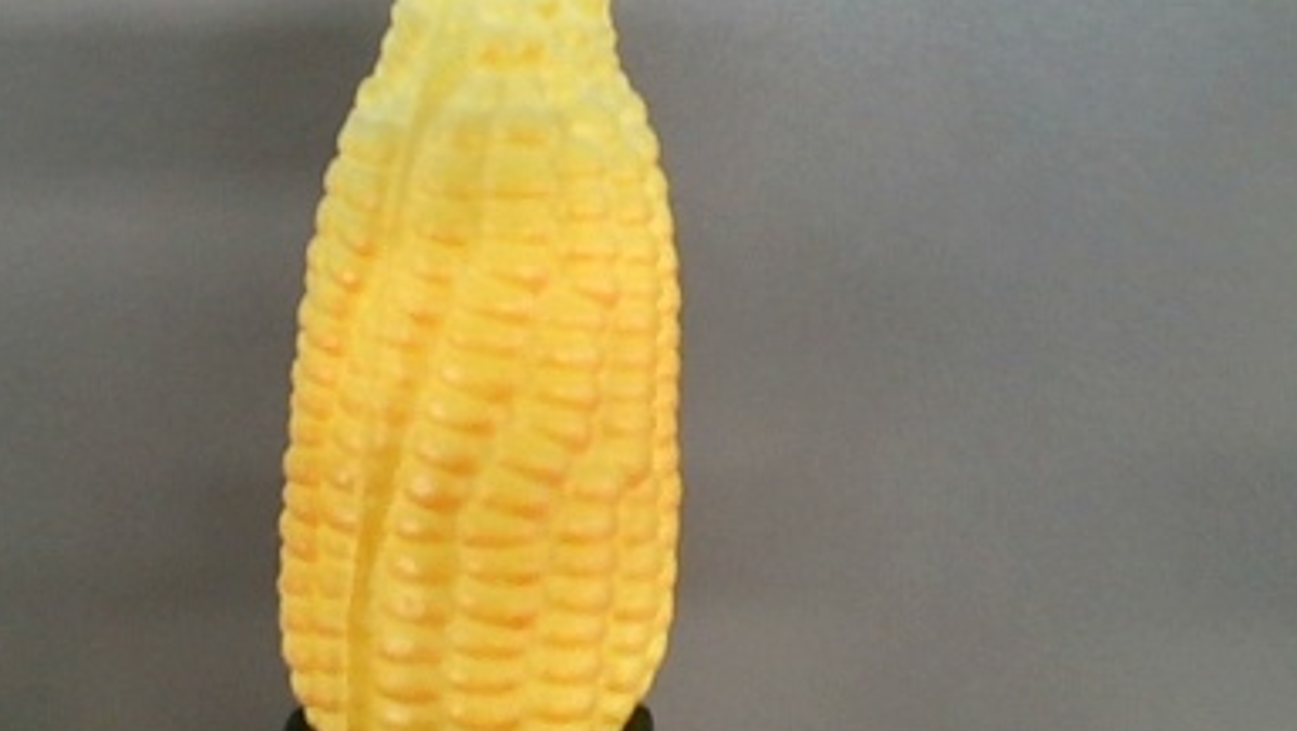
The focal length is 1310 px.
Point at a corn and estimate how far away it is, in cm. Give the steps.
Position in the image: (476, 527)
Edge pixels: (287, 451), (677, 472)
Apparent size = sqrt((677 - 287)^2 + (472 - 451)^2) = 391 px
Real size ≈ 4.5 cm
Depth = focal length * real size / apparent size = 1310 * 4.5 / 391 = 15.1 cm
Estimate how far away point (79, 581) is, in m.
0.247
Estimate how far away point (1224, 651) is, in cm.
24.1
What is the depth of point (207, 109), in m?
0.223
